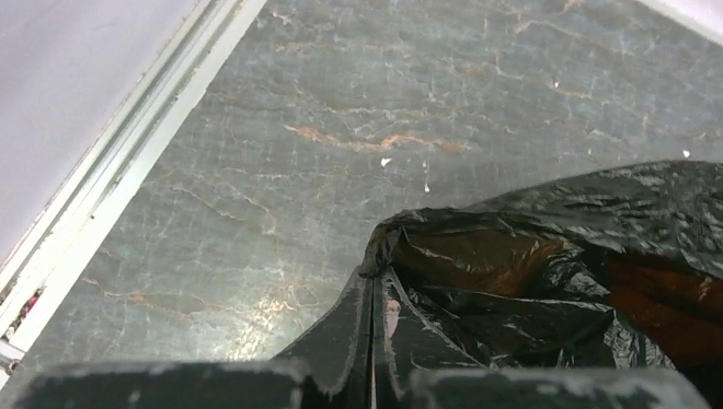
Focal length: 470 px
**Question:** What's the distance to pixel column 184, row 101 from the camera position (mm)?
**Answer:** 456 millimeters

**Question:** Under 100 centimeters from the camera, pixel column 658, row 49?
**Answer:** yes

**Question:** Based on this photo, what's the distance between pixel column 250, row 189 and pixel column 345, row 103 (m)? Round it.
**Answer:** 0.12 meters

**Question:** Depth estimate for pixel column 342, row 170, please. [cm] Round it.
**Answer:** 45 centimeters

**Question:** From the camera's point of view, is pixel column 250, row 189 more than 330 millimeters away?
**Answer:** yes

